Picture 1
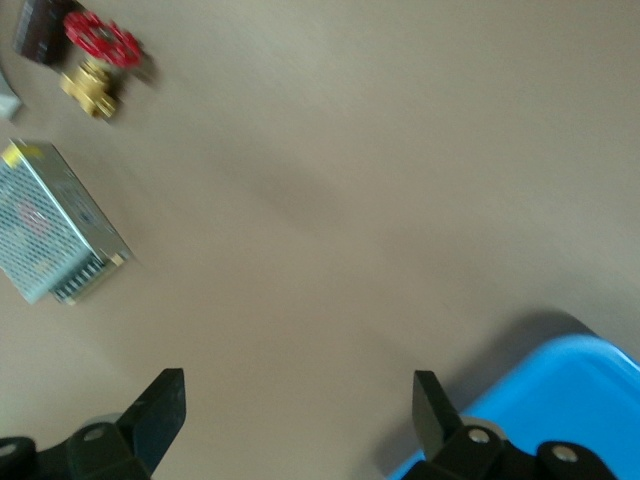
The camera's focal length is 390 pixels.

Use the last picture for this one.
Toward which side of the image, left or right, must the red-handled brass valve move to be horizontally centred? right
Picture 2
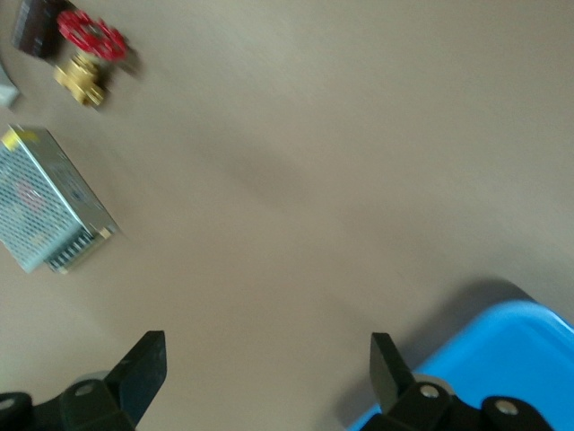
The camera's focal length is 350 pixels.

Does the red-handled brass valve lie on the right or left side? left
